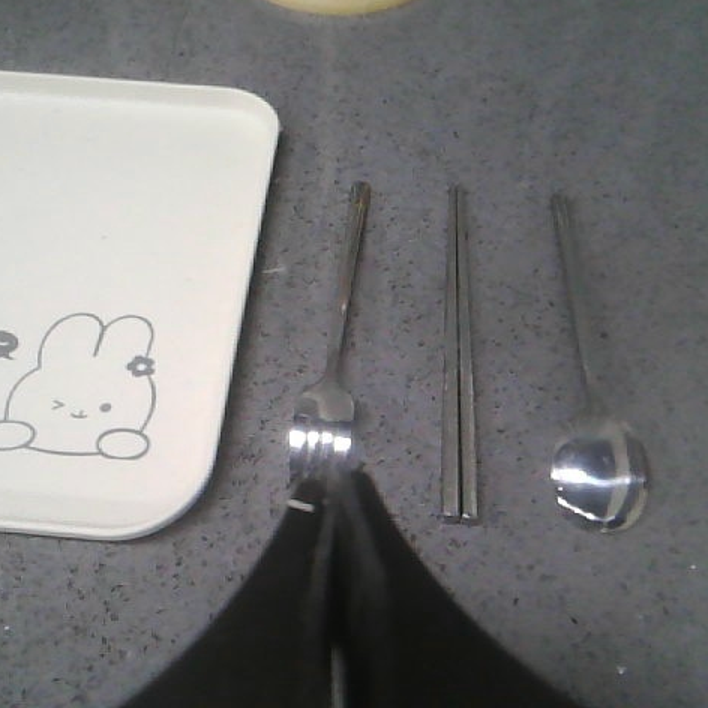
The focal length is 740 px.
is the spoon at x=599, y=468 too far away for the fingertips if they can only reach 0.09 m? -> Yes
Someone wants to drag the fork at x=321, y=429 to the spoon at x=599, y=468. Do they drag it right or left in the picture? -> Right
